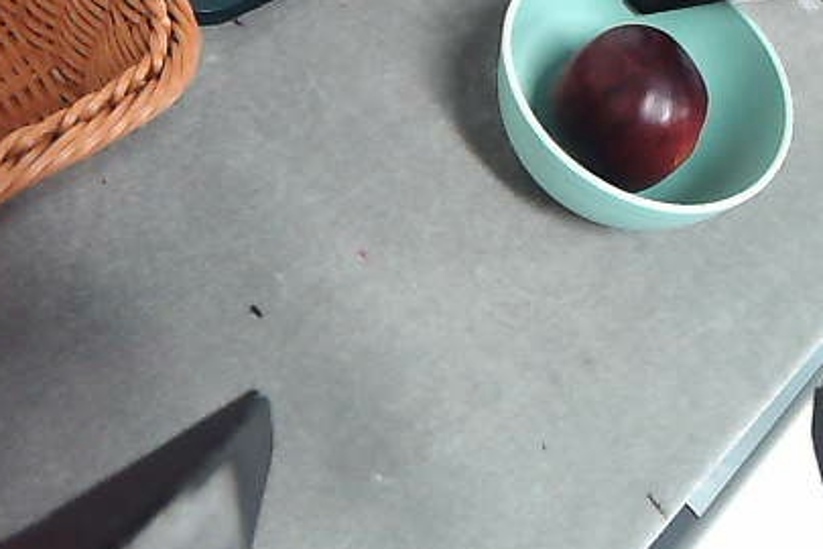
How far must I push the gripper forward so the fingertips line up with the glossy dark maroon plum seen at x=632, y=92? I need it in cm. 23.1 centimetres
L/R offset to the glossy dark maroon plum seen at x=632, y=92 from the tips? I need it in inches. 1.2 inches to the right
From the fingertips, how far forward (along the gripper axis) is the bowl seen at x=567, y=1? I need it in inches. 11.4 inches
